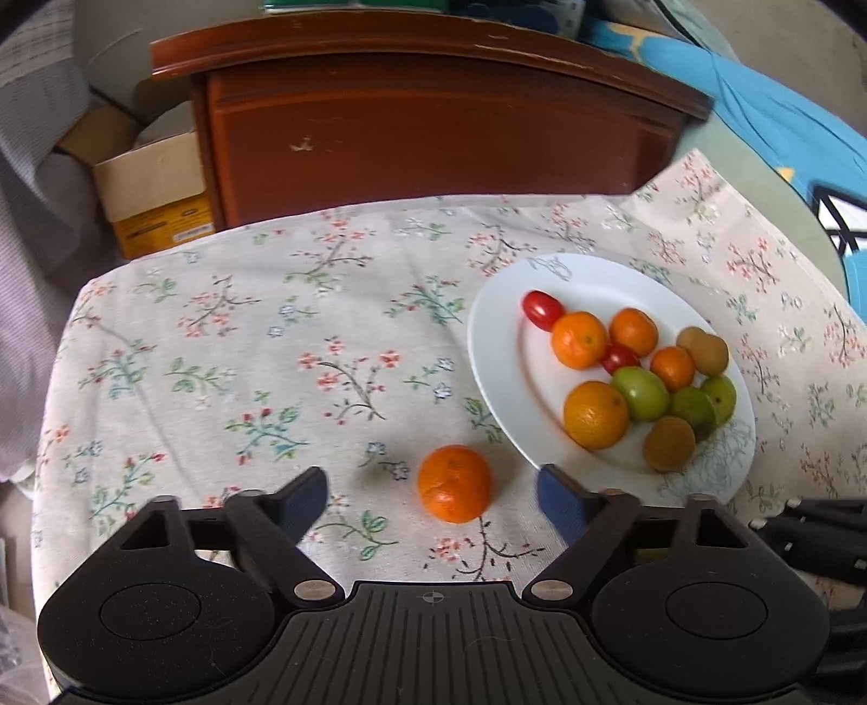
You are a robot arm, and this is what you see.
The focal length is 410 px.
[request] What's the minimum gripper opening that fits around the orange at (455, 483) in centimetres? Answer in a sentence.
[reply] The physical width of the orange at (455, 483) comes out to 3.1cm.
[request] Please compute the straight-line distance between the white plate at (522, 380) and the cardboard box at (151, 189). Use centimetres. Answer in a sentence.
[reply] The cardboard box at (151, 189) lies at a distance from the white plate at (522, 380) of about 39.1cm.
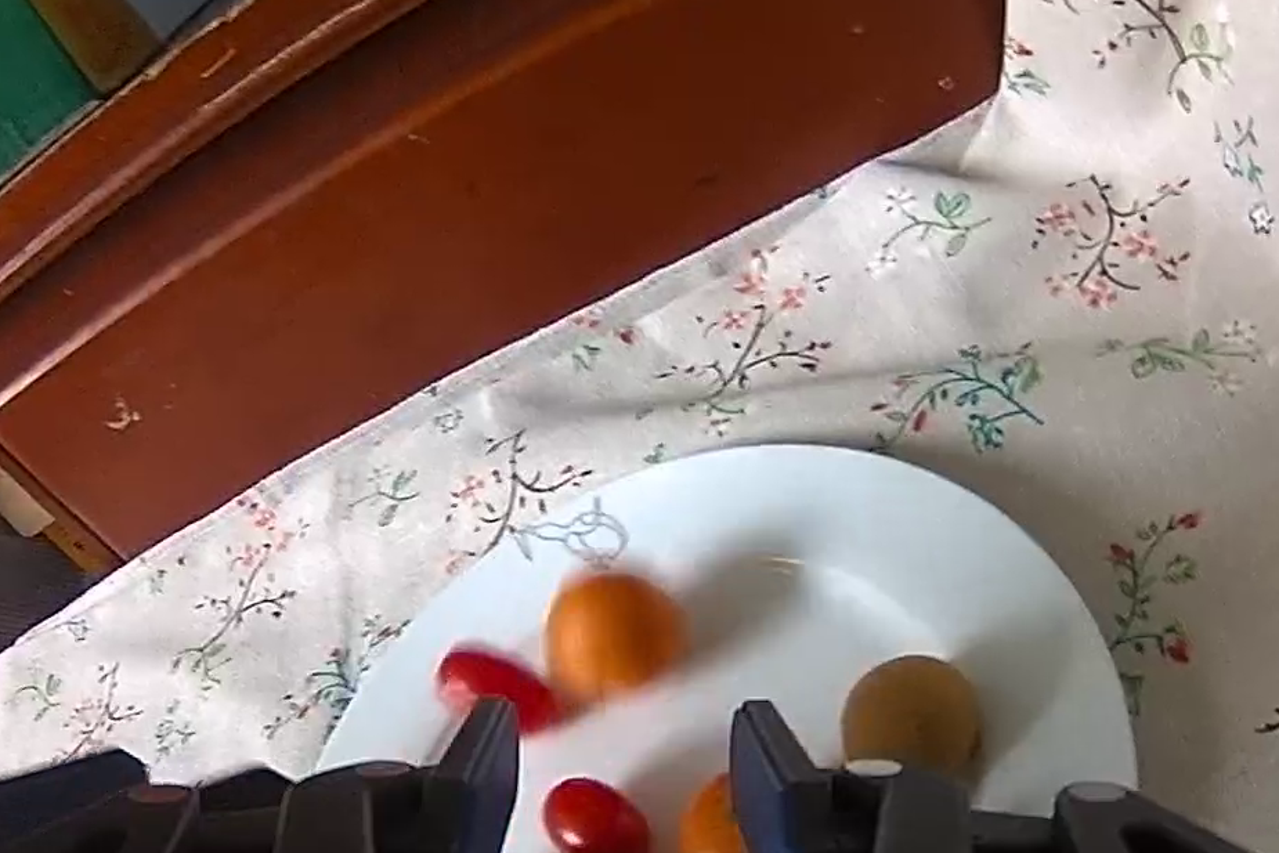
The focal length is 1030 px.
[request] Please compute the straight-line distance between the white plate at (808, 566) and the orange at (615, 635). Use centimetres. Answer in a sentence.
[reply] The orange at (615, 635) lies at a distance from the white plate at (808, 566) of about 4.9cm.
